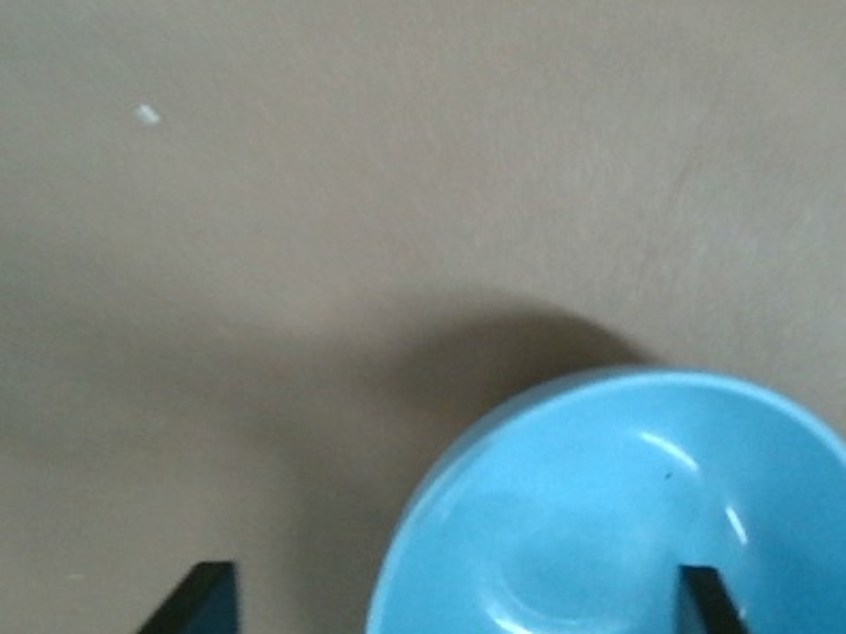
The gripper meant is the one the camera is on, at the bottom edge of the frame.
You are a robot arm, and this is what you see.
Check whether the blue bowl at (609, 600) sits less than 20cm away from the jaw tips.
Yes.

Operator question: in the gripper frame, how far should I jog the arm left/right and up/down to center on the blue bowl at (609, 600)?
Right: 3.9cm / down: 2.8cm.

